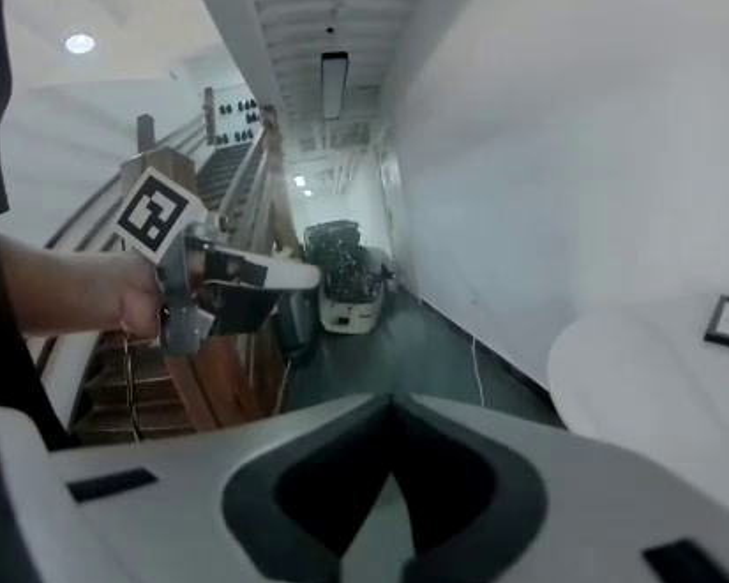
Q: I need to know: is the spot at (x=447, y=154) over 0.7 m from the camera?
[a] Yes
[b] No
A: [a]
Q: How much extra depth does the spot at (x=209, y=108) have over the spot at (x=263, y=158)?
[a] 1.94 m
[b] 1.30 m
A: [a]
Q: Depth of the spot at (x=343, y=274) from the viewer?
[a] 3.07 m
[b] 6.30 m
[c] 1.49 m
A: [a]
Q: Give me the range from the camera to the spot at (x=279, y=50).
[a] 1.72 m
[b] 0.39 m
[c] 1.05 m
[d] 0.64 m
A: [a]
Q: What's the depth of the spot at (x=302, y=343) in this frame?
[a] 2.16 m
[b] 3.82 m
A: [a]
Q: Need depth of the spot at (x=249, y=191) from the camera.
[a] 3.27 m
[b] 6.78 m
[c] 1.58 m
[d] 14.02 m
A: [c]
